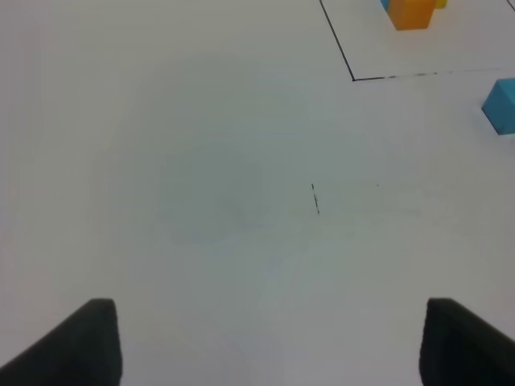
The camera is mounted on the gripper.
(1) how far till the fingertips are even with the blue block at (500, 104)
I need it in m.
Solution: about 0.379 m
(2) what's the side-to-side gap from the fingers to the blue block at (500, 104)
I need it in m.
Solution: right by 0.233 m
